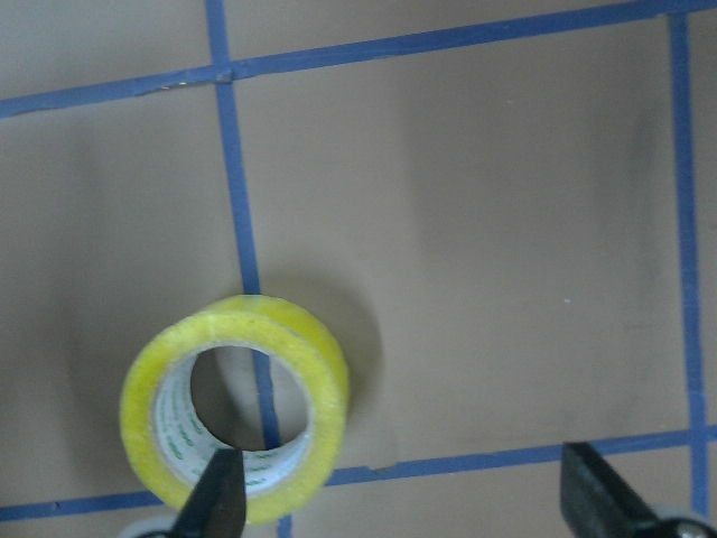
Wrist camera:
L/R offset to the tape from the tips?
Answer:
About 11.1cm left.
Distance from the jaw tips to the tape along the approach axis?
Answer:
Around 10.5cm to go.
